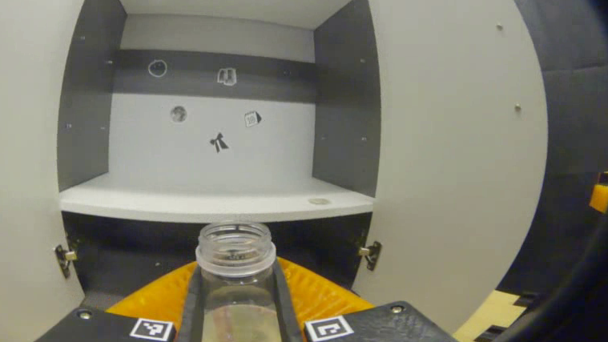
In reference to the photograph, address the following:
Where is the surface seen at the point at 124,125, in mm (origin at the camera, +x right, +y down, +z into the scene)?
(-414, -111, 480)

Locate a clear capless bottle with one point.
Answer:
[239, 311]

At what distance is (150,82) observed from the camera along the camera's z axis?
485 millimetres

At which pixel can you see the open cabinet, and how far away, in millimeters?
(215, 204), 360 millimeters

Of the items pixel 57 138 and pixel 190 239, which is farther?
pixel 190 239

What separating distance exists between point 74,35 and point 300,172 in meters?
0.621

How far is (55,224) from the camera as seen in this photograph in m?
0.224

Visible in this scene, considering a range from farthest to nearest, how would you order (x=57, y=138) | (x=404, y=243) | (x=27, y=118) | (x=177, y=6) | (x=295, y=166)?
(x=295, y=166), (x=177, y=6), (x=404, y=243), (x=57, y=138), (x=27, y=118)

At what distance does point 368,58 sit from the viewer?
43.2 cm

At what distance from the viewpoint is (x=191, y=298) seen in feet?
0.321

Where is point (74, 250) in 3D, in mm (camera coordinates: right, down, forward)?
(-354, 174, 277)

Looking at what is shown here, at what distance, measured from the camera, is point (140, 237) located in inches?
20.40

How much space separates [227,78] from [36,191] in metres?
0.504

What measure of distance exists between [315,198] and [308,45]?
47.7 cm

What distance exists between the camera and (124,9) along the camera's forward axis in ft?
1.244

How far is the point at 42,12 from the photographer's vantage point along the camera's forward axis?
0.352 ft

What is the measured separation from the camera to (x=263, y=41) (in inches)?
22.81

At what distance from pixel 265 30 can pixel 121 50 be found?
1.260 ft

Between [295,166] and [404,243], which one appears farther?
[295,166]
